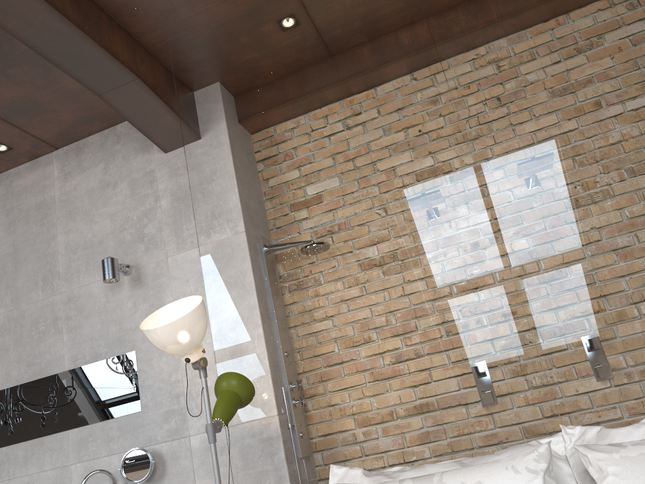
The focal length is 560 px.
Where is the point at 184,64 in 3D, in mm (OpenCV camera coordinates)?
(-789, -1012, 3187)

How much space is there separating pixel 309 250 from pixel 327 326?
14.6 inches

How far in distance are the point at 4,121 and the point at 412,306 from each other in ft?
10.2

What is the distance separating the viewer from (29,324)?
154 inches

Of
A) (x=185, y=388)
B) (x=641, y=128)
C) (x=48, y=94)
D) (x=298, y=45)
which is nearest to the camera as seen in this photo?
(x=641, y=128)

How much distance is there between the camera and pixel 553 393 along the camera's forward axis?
7.06 feet

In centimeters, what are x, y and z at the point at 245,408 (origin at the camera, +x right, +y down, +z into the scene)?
(-35, 76, 255)

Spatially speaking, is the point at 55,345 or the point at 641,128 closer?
the point at 641,128

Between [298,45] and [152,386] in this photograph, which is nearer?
[298,45]

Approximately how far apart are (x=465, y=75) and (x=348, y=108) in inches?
22.7

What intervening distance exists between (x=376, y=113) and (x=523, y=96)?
0.67 meters

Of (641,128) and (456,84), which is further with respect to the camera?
(456,84)

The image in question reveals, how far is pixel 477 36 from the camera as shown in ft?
8.63

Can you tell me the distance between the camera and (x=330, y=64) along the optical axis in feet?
9.39

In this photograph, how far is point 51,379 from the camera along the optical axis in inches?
146

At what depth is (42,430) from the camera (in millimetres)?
3634

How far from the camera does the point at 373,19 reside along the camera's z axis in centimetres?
284

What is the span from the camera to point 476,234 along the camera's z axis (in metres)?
2.40

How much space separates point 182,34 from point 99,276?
5.57ft

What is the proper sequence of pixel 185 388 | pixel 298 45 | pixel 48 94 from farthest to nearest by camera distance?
pixel 48 94, pixel 185 388, pixel 298 45

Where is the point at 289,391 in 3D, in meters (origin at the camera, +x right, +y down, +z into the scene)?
(-0.15, 0.67, 2.50)

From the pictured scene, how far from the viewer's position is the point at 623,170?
89.4 inches

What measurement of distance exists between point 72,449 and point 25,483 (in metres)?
0.41
